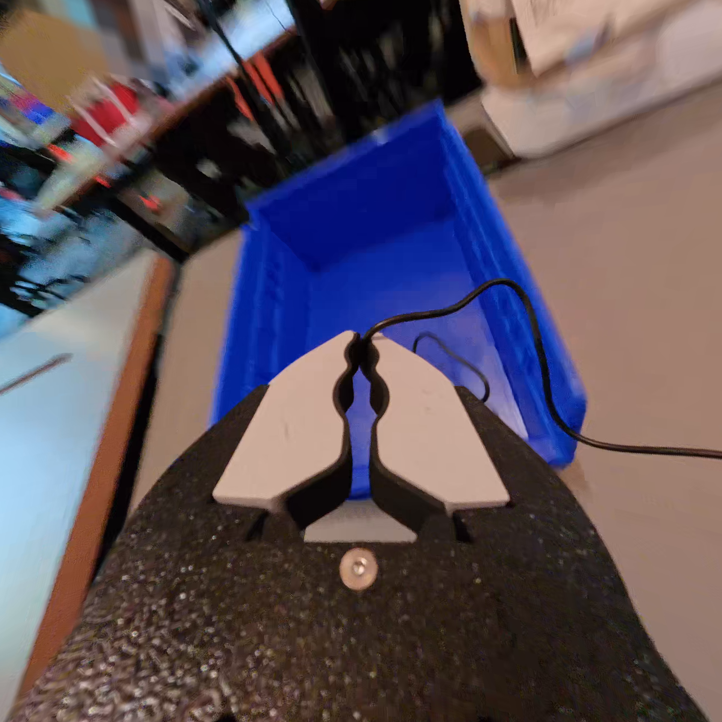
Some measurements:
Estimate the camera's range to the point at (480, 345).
The point at (480, 345) sits about 10.2 in away.
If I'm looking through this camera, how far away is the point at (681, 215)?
Estimated at 9.5 in.
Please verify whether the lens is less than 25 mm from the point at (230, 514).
No
